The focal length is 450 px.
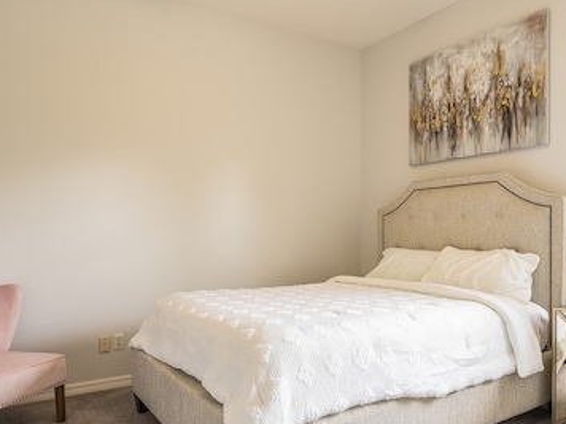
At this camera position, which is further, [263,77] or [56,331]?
[263,77]

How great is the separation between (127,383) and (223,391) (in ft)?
5.89

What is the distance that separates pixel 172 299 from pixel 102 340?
95cm

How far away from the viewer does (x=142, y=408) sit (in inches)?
104

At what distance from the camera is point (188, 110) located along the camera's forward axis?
3.51m

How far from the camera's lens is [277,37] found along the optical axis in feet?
13.1

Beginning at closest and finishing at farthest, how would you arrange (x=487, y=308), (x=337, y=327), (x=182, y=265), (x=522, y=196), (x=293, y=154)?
(x=337, y=327) < (x=487, y=308) < (x=522, y=196) < (x=182, y=265) < (x=293, y=154)

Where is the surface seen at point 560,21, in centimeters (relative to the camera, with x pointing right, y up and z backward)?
(174, 119, -286)

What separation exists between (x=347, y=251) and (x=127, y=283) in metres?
2.08

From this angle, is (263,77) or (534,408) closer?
(534,408)

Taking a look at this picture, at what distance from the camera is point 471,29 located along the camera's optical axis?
341 cm

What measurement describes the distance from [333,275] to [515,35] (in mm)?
2392

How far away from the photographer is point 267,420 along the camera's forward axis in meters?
1.47

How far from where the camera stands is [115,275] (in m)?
3.16

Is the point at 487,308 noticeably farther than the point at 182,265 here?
No

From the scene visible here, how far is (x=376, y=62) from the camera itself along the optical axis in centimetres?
431

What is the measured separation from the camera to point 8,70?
9.51ft

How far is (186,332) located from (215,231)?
5.08ft

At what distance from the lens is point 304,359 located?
1628 millimetres

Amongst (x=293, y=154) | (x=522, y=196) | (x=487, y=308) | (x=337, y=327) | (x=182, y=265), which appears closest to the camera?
(x=337, y=327)

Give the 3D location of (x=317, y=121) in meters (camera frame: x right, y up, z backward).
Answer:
(0.32, 0.84, -4.20)

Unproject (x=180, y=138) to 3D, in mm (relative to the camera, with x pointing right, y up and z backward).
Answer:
(-793, 557, -3468)

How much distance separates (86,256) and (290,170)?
1832mm
